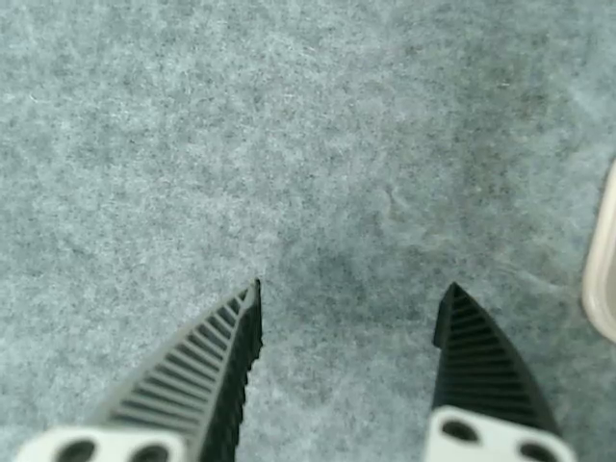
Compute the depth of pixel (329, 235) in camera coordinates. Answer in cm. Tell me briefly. Pixel (329, 235) lies at roughly 14.7 centimeters from the camera.
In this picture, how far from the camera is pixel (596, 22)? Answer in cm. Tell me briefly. Seen from the camera, pixel (596, 22) lies at a depth of 14.4 centimeters.
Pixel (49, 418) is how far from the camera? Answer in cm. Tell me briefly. The distance between the lens and pixel (49, 418) is 15.0 centimeters.
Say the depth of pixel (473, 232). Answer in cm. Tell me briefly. Seen from the camera, pixel (473, 232) lies at a depth of 14.5 centimeters.
